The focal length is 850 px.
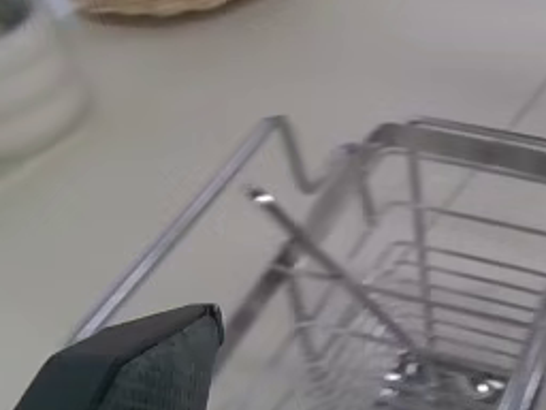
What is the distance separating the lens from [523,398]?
0.192 metres

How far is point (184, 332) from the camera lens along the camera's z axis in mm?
94

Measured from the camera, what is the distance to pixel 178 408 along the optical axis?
3.53 inches

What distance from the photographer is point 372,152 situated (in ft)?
0.907

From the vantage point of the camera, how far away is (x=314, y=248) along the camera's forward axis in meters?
0.245

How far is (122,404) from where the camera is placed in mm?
75

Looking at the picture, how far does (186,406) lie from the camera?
0.302 ft

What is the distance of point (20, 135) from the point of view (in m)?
0.558

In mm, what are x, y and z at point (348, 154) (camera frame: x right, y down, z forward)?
(24, -16, 271)

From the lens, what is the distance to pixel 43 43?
1.831 ft

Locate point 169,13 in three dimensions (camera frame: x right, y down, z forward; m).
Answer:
(-0.072, -0.138, 0.650)
